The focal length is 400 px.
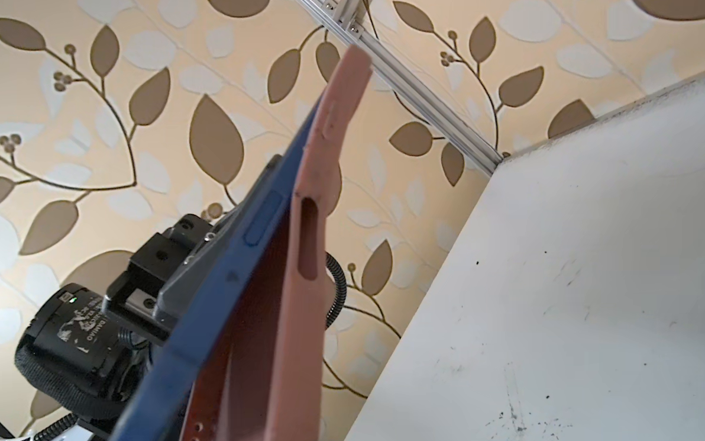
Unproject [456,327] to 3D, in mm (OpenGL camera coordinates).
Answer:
(158, -155, -604)

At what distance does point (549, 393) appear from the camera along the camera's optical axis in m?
0.389

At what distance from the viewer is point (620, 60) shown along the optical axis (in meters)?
0.590

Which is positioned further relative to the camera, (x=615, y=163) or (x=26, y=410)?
(x=26, y=410)

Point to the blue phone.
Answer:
(219, 298)

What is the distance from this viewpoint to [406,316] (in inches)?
32.31

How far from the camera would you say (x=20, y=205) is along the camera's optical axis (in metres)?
0.632

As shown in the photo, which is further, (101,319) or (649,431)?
(649,431)

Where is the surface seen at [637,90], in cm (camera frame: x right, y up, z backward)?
(40.4, 16.9, -60.8)

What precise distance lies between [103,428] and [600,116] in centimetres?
75.7

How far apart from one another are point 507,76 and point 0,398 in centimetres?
97.1

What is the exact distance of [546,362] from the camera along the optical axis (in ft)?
1.371

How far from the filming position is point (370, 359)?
783 mm

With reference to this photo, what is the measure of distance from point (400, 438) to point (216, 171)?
20.85 inches

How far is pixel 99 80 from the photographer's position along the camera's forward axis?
0.697m

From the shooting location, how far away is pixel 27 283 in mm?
619

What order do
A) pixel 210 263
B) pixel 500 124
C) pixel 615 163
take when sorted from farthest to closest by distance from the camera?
1. pixel 500 124
2. pixel 615 163
3. pixel 210 263

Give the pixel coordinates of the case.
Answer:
(285, 346)

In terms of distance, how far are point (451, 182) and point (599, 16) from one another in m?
0.390
